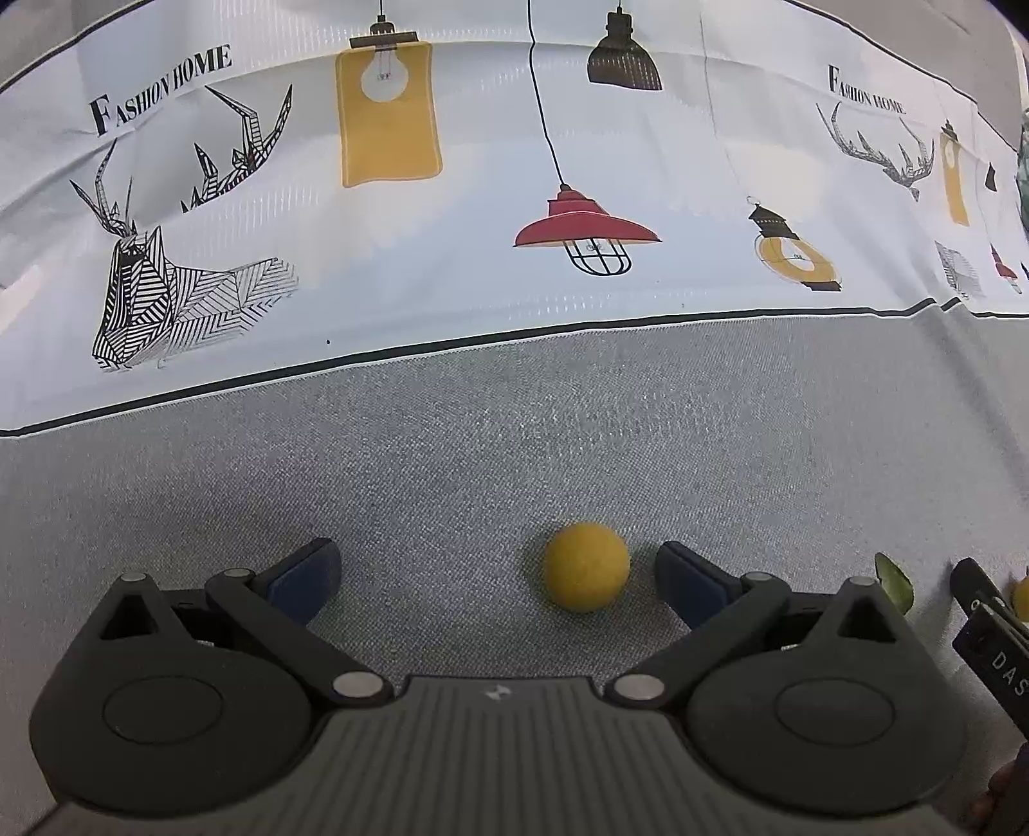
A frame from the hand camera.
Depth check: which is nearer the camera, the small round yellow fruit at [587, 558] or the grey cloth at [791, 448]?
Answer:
The small round yellow fruit is closer to the camera.
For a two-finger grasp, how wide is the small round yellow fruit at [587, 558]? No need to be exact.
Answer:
Around 1 in across.
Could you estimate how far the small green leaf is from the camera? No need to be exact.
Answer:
Estimated at 6 in.
